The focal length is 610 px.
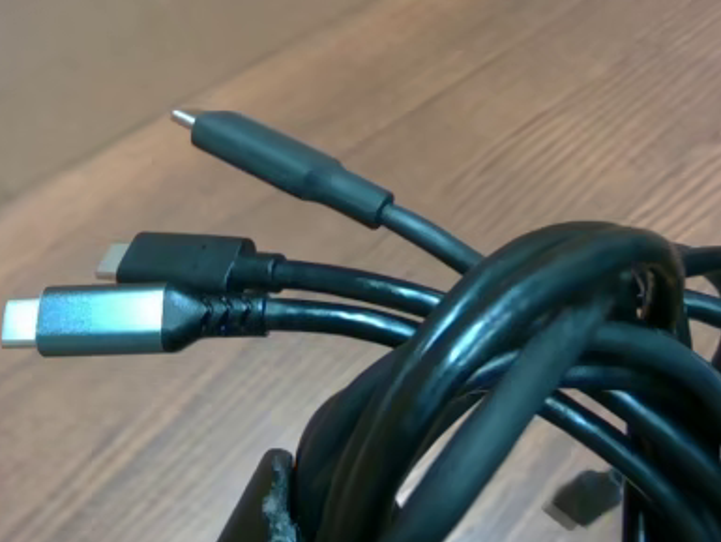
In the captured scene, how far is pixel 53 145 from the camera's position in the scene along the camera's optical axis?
1.703 ft

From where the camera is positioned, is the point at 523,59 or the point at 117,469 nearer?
the point at 117,469

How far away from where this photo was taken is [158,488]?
36.1 centimetres

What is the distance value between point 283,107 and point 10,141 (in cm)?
23.8

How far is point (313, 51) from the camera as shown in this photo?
0.624 meters

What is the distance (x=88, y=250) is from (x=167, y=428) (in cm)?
17.6

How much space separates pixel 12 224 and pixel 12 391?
163mm

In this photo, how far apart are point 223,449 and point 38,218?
0.899 ft

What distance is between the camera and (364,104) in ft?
1.862

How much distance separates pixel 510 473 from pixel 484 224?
19.2 cm

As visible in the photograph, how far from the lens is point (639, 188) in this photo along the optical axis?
0.489 metres

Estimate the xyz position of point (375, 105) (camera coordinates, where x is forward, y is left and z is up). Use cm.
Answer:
(56.7, -1.3, 15.3)

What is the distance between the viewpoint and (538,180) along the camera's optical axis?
0.499 m

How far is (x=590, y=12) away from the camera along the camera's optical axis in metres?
0.643

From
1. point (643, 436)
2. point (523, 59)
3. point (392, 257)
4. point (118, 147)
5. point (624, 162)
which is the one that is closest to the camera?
point (643, 436)

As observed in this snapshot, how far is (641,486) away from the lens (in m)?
0.090

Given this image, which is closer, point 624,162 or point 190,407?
point 190,407

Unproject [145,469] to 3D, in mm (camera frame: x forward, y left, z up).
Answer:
(368, 133, -122)

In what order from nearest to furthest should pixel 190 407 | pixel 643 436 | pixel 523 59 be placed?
1. pixel 643 436
2. pixel 190 407
3. pixel 523 59

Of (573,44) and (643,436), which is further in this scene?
(573,44)

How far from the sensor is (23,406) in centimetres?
39.7

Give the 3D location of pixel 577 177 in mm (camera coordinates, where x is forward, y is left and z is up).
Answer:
(500, -175, 76)

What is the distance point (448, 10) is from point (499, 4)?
0.180 feet
